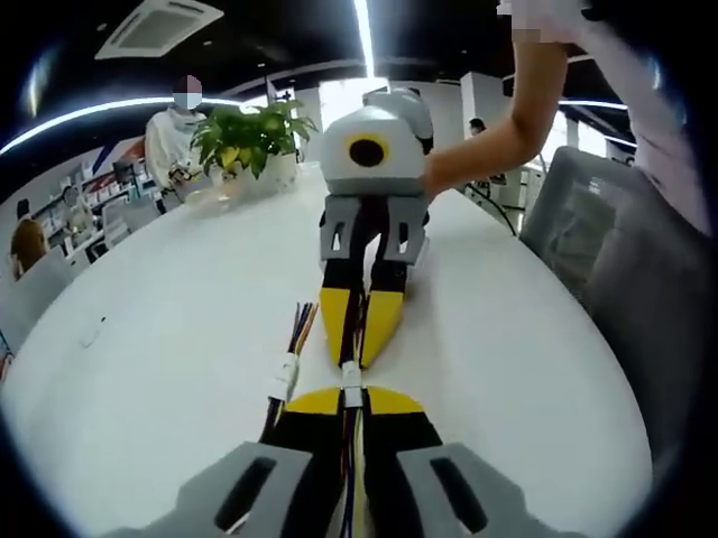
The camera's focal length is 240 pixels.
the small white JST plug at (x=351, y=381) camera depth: 12.7 centimetres
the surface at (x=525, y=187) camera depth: 296.0 centimetres
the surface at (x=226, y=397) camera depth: 12.3 centimetres
